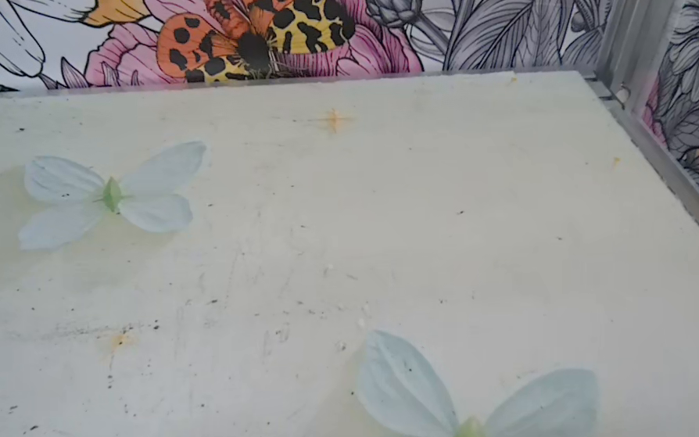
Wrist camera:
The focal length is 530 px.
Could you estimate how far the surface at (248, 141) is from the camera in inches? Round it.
about 14 inches

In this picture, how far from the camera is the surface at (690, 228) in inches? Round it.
about 11 inches

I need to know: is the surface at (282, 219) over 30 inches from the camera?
no

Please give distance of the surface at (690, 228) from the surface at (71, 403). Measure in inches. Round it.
about 12 inches

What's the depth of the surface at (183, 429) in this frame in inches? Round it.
about 8 inches

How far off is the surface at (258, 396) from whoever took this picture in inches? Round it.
about 9 inches

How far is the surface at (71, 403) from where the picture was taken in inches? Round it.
about 9 inches

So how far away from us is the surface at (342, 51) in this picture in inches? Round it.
about 17 inches

